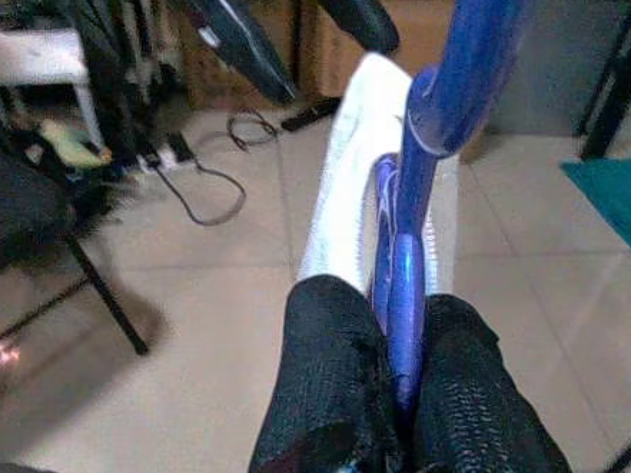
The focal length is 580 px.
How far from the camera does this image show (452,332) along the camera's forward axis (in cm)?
7.9

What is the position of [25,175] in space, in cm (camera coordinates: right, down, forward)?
(-46.0, -9.7, 93.9)

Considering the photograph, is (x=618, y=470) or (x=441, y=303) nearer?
(x=441, y=303)

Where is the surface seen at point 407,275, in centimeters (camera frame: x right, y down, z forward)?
(1.3, 0.6, 8.2)

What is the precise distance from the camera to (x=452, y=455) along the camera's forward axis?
60mm

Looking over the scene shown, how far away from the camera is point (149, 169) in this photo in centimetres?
151.2

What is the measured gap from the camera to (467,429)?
0.062 metres

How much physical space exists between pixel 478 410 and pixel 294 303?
3.7cm

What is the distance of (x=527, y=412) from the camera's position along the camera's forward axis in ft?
0.218

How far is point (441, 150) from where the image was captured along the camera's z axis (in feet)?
0.231

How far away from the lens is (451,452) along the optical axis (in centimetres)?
6.0

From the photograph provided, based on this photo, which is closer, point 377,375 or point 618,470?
point 377,375

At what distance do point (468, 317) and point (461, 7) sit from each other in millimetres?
45

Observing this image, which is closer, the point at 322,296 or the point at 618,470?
the point at 322,296

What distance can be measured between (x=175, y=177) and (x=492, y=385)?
152.9 centimetres

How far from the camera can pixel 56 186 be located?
93.0 centimetres

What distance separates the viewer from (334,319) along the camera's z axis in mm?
80

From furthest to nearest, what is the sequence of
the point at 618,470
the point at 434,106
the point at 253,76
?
the point at 618,470 → the point at 253,76 → the point at 434,106

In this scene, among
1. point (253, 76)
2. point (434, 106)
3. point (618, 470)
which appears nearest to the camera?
point (434, 106)

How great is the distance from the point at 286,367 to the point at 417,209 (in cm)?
2.8

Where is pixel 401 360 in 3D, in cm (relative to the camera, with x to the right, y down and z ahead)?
(1.1, 1.6, 7.4)

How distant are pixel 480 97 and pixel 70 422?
3.576ft
